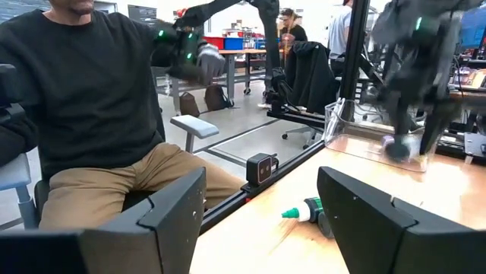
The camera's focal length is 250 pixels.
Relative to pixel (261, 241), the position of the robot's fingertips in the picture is higher.
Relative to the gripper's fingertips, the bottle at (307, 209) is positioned 83 millimetres right, 166 millimetres down and 196 millimetres forward.
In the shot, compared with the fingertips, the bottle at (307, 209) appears lower.
